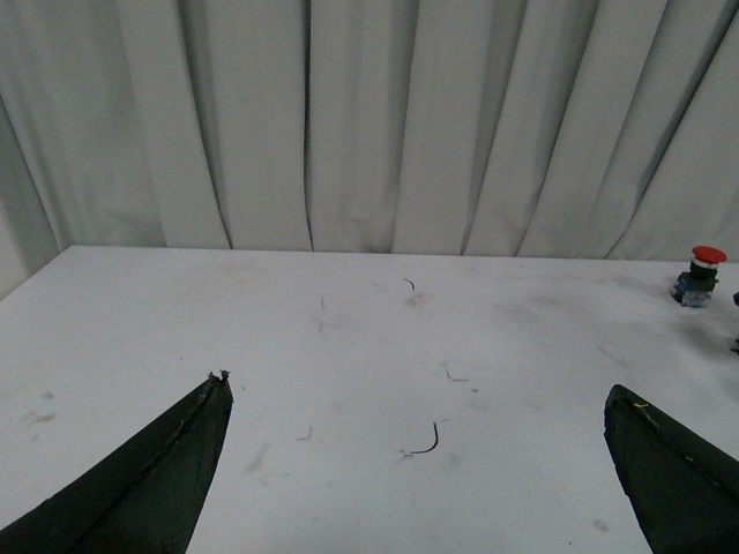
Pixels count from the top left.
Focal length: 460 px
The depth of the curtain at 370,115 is 57.3 centimetres.
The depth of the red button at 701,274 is 58.7 centimetres.
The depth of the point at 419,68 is 53.4 centimetres.
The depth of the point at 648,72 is 54.6 centimetres.
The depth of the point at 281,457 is 38.5 centimetres.
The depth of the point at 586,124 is 57.0 centimetres.
